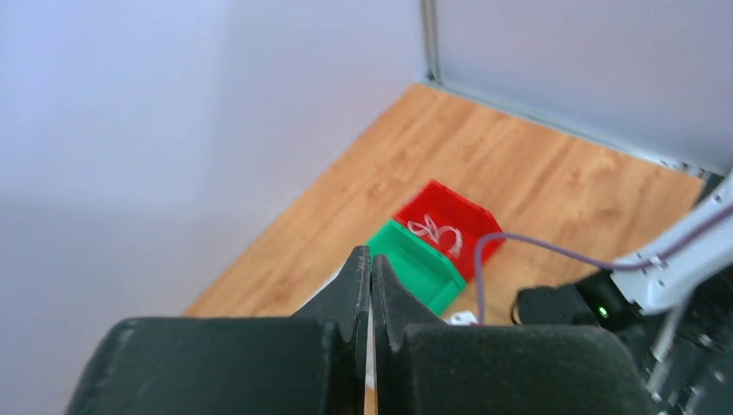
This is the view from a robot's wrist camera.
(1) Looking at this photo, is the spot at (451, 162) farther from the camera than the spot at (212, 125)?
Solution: yes
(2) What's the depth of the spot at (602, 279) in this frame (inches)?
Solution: 16.9
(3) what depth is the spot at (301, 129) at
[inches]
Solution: 32.3
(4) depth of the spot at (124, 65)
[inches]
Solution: 20.4
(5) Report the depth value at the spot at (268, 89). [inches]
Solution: 28.1
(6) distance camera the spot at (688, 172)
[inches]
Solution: 30.1
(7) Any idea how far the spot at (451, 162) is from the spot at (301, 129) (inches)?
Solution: 13.9
